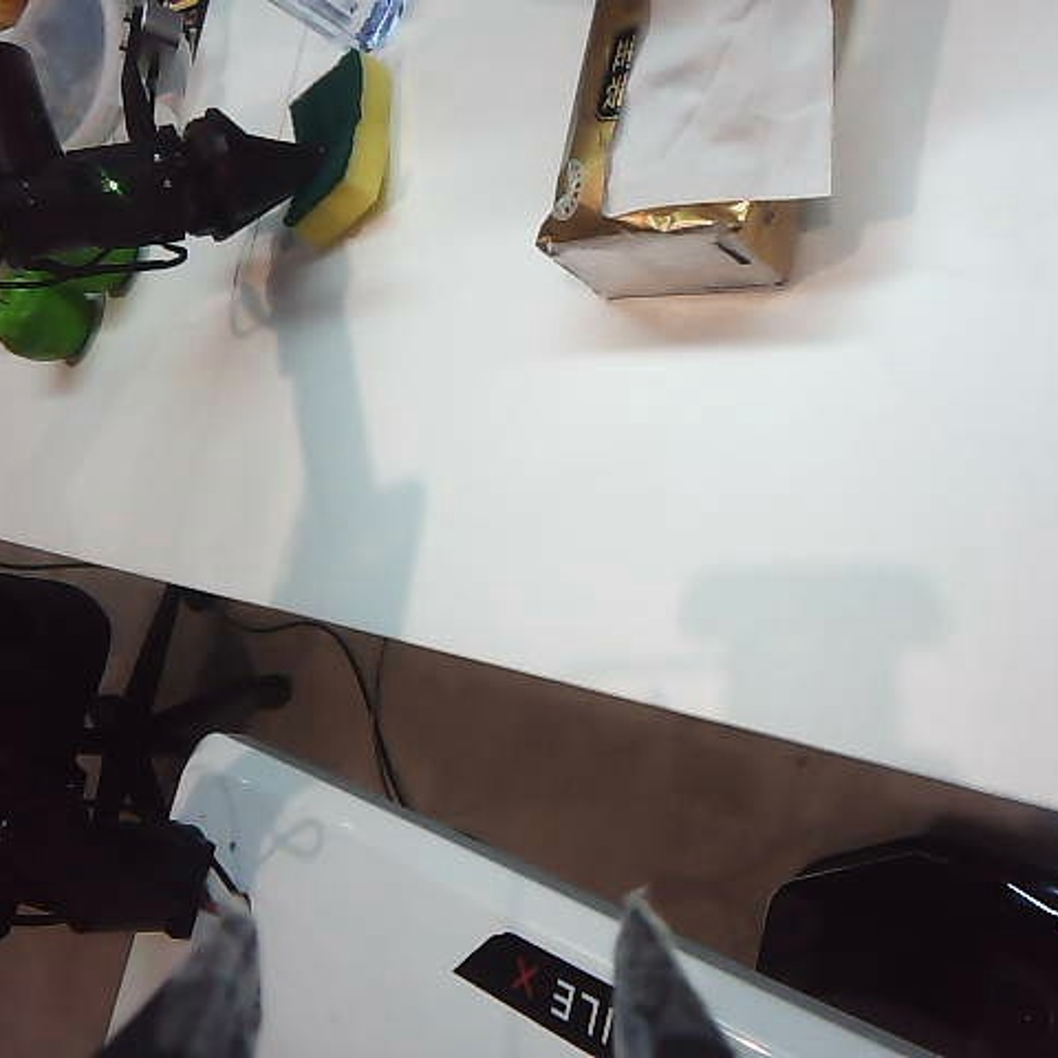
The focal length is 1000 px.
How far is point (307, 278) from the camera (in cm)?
66.8
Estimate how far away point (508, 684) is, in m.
1.56
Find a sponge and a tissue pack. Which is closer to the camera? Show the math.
Sponge: pixel (340, 111), depth ≈ 62.2 cm
Tissue pack: pixel (684, 247), depth ≈ 39.5 cm
Depths: 39.5 < 62.2
Closer to the camera: tissue pack
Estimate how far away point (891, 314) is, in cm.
37.2
